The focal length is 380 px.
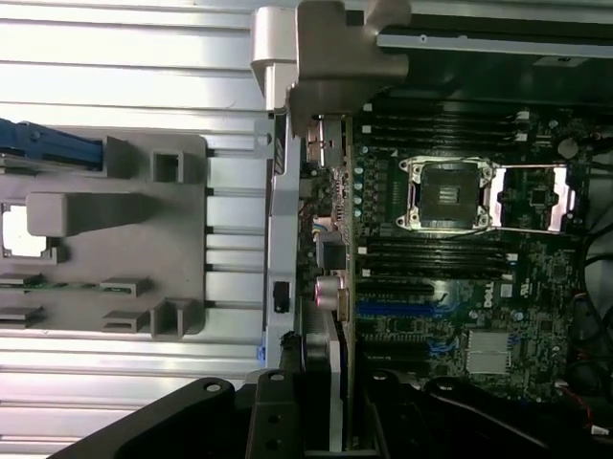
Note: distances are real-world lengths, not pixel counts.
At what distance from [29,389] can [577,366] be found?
23.01 inches

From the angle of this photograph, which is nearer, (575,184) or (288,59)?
(288,59)

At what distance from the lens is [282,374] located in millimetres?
109

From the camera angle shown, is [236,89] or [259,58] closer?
[259,58]

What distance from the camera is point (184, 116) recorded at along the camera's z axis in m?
0.381

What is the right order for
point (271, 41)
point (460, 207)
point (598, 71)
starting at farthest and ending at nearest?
point (460, 207)
point (598, 71)
point (271, 41)

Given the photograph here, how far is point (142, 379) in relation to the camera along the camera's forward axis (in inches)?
16.00

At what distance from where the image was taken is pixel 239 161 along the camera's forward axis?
0.386 metres

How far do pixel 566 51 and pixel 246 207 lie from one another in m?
0.286

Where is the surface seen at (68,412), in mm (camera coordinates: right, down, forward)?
(-260, 197, 409)

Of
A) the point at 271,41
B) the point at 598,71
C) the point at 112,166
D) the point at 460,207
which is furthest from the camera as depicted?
the point at 460,207

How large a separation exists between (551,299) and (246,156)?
34.3 cm

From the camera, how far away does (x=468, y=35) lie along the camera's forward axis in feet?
0.704

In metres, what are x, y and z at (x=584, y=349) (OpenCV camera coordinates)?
(0.290, 0.120, 0.387)

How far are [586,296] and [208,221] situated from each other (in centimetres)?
38.8

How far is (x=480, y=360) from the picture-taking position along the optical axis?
384 millimetres

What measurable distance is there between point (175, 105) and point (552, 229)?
375mm

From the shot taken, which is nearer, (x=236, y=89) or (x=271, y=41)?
(x=271, y=41)

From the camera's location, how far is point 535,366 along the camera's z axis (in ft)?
1.283

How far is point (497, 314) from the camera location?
1.258 ft

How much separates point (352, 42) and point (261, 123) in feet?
0.478

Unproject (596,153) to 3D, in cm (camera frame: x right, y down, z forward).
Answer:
(29.0, -8.0, 37.2)

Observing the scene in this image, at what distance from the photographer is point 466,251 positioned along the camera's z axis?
37.4cm
